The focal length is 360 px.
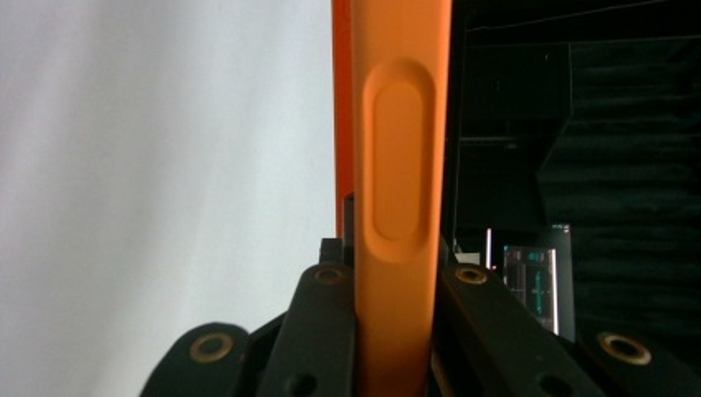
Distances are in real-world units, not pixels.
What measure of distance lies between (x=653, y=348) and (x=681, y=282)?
2.419 metres

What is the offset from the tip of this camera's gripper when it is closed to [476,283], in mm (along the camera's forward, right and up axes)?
(-38, 17, -11)

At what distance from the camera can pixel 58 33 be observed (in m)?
0.132

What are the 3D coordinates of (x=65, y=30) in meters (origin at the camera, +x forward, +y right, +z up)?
(0.134, -0.107, 0.063)

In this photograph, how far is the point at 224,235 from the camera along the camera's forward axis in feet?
0.743

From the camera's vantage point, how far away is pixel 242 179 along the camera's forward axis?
243mm

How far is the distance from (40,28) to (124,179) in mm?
62

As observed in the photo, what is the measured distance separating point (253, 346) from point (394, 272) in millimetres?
28

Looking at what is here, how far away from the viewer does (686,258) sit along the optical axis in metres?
1.812

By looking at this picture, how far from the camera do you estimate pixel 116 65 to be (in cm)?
15.4

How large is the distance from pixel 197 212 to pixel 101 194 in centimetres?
5.7

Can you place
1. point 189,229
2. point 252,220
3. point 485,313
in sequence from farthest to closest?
point 252,220 > point 189,229 > point 485,313

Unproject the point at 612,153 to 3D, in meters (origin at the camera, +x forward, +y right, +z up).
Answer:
(1.965, 1.449, 0.246)

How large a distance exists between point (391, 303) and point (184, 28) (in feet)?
0.630

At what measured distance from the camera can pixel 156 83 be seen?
17.4 centimetres

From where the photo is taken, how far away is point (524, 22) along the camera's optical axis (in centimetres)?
132.7

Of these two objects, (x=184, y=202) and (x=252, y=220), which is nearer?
(x=184, y=202)

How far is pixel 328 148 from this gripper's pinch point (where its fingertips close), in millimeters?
282

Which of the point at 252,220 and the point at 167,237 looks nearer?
the point at 167,237

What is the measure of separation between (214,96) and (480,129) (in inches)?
79.72

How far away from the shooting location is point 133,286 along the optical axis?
166 millimetres

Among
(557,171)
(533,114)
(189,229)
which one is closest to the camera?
(189,229)

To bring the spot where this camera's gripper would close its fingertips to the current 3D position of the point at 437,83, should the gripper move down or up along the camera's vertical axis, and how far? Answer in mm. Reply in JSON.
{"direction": "up", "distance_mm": 23}

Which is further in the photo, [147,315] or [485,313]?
[147,315]

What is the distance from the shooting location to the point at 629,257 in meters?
1.860

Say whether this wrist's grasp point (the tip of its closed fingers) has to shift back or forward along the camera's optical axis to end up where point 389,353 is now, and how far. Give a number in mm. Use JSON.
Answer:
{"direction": "back", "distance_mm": 47}

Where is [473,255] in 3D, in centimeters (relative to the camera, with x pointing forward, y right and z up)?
(132.8, 45.8, -21.4)
